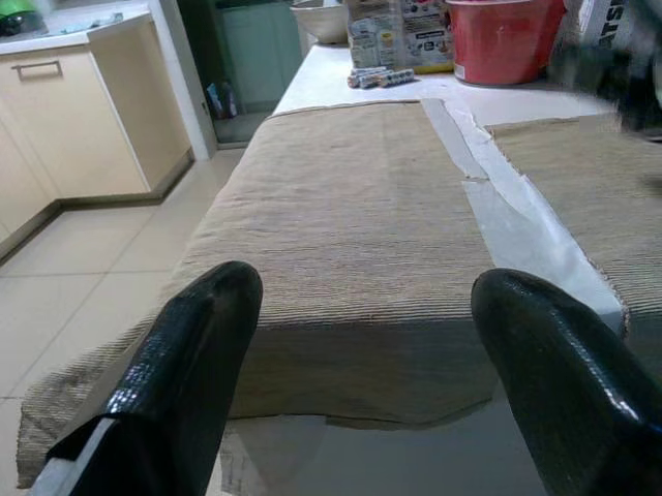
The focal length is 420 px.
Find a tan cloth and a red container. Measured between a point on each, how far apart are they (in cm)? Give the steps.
Tan cloth: pixel (343, 204), depth ~ 27.9 cm
Red container: pixel (504, 36), depth ~ 42.4 cm
Offset across the image ~ 25.0 cm
Depth offset = 42.4 - 27.9 = 14.5 cm
Total distance = sqrt(offset across the image**2 + depth offset**2) = sqrt(25.0**2 + 14.5**2) = 28.9 cm
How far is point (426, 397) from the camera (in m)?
0.225
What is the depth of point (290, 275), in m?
0.222
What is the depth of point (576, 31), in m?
0.397
